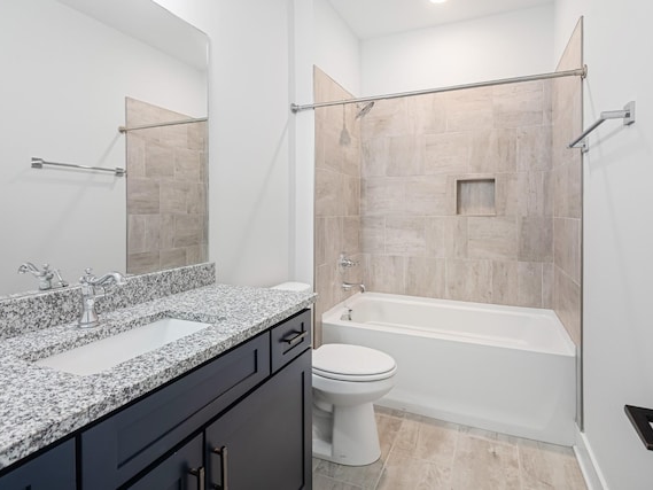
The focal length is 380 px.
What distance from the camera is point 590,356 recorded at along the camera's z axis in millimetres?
1786

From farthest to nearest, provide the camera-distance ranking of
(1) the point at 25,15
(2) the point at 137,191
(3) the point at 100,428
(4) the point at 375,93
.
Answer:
1. (4) the point at 375,93
2. (2) the point at 137,191
3. (1) the point at 25,15
4. (3) the point at 100,428

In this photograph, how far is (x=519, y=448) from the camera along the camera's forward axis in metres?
2.02

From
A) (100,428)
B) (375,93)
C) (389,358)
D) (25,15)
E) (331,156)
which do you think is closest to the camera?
(100,428)

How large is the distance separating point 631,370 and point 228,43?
6.91ft

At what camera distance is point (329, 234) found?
2.72 m

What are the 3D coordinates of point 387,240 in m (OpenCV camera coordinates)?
(0.52, -0.04, 3.26)

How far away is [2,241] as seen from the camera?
3.49 feet

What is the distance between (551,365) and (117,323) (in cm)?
209

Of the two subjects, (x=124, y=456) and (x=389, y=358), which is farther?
(x=389, y=358)

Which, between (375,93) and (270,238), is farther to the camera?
(375,93)

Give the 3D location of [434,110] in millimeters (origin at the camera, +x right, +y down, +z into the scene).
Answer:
(856, -1064, 3034)

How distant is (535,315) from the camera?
2.72 meters

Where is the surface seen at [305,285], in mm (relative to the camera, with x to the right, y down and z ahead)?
(-119, 233, 2237)

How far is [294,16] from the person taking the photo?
92.8 inches

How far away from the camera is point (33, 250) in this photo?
44.5 inches

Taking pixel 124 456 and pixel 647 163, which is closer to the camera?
pixel 124 456

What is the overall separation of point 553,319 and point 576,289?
2.32 ft

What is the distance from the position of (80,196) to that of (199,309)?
52 centimetres

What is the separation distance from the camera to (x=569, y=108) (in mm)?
2176

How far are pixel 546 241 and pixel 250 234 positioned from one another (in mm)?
2134

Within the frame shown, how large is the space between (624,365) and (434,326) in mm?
1719

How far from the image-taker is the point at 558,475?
71.1 inches
